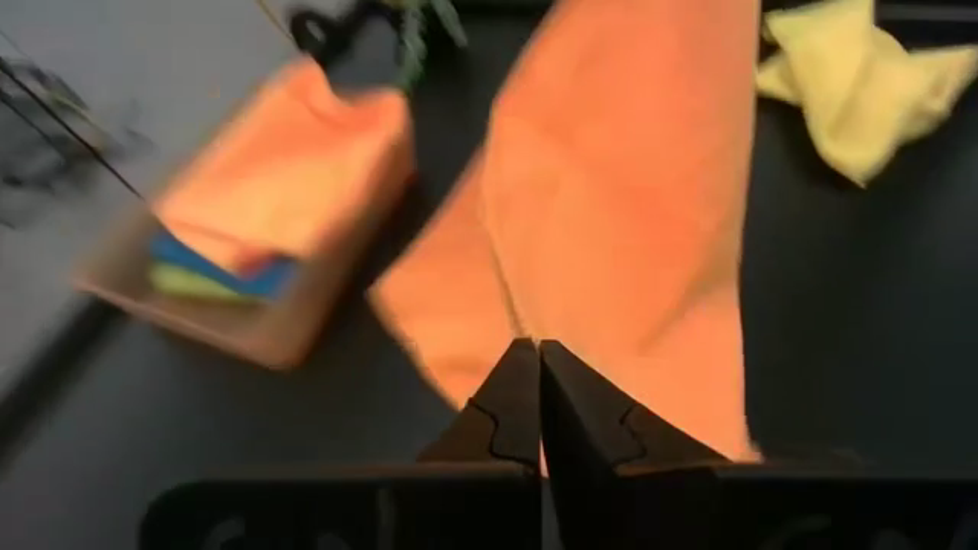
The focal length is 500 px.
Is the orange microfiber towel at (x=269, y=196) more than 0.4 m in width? nope
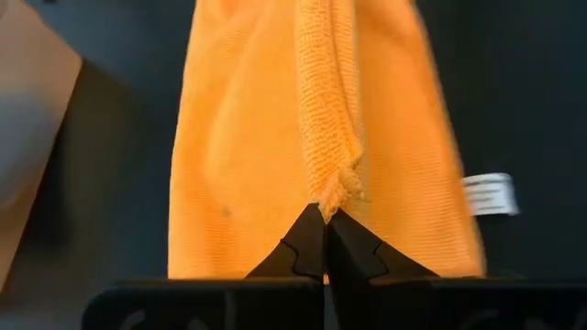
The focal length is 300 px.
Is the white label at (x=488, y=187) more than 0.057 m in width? nope
